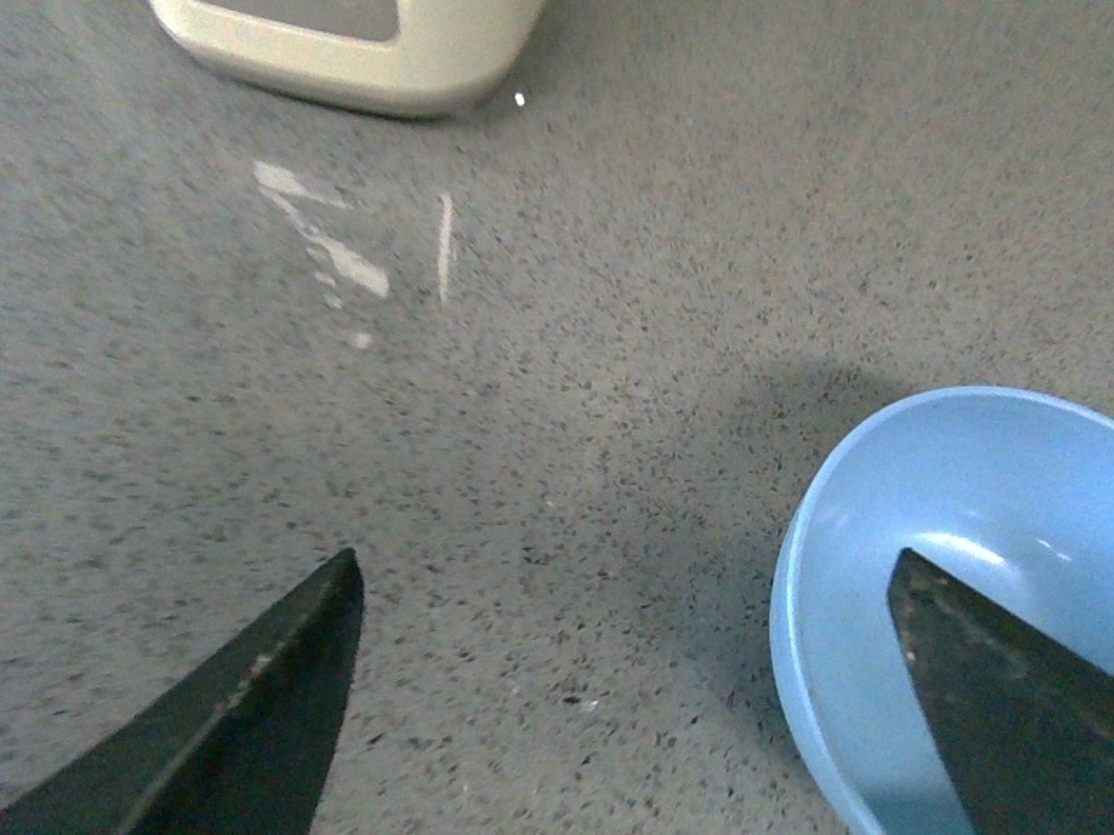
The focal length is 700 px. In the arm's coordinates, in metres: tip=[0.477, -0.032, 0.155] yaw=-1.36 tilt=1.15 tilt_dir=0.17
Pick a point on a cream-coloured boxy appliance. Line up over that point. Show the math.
Cream-coloured boxy appliance: at (380, 56)
Where the gripper would land: (542, 734)
Error right in the picture ≈ -0.073 m
Error up in the picture ≈ 0.215 m
Picture right, in the arm's axes = (cos(yaw), sin(yaw)) = (cos(-1.36), sin(-1.36)) = (0.209, -0.978)
Picture up, in the arm's axes = (-sin(yaw), cos(yaw)) = (0.978, 0.209)
Move = error right × picture right + error up × picture up = -0.073 × (0.209, -0.978) + 0.215 × (0.978, 0.209) = (0.195, 0.116) m
Goal = tip + move = (0.477, -0.032) + (0.195, 0.116) = (0.672, 0.084) m
Distance to move = √(0.195² + 0.116²) = 0.227 m
Lined up before moving (within 0.02 m)? 0.227 ≥ 0.02, so no
